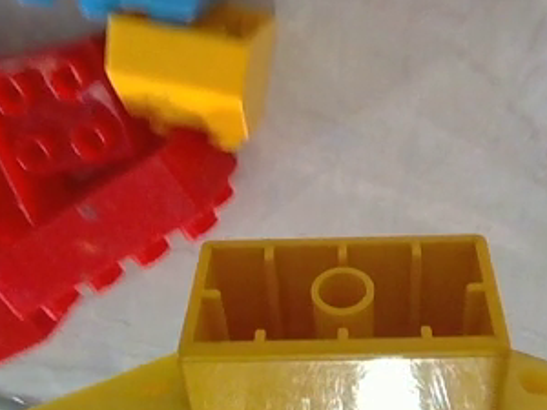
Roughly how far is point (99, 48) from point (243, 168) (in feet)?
0.170

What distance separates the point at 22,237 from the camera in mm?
187

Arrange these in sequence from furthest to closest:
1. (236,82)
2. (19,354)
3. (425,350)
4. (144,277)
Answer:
(19,354)
(144,277)
(236,82)
(425,350)

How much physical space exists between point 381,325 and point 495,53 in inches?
4.07

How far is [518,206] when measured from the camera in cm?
18.9

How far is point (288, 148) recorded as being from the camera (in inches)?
7.68

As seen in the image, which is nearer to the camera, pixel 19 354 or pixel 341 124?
pixel 341 124

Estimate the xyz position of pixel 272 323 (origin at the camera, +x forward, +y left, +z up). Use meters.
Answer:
(0.096, 0.000, -0.015)

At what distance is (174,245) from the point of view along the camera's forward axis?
8.51 inches

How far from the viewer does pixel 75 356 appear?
24.2 centimetres

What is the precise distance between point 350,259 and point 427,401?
1.9cm

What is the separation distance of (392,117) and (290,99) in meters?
0.027

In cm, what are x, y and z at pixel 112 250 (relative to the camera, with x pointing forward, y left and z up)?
(18.2, 3.9, -1.1)

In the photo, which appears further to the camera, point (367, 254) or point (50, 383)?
point (50, 383)

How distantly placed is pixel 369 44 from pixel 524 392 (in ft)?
0.387

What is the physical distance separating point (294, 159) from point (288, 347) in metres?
0.121

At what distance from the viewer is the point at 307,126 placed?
191 mm

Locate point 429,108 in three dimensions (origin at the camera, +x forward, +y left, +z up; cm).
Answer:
(18.2, -4.1, 2.5)

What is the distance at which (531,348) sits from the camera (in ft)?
0.681

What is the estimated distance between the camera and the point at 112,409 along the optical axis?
7.8 cm

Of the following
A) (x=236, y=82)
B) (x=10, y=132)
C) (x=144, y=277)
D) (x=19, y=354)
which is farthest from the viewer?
(x=19, y=354)

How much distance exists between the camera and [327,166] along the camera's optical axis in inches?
7.69

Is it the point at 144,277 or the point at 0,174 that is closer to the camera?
the point at 0,174
